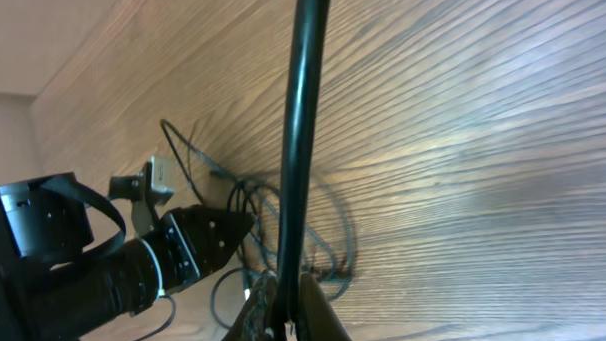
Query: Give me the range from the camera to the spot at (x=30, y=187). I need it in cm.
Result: Approx. 21.2 cm
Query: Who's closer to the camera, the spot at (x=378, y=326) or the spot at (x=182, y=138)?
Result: The spot at (x=378, y=326)
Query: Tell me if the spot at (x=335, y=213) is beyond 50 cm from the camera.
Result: No
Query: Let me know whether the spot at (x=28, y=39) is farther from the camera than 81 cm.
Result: No
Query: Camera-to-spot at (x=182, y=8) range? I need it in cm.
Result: Approx. 43.6 cm
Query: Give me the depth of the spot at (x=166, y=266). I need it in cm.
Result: Approx. 27.7 cm
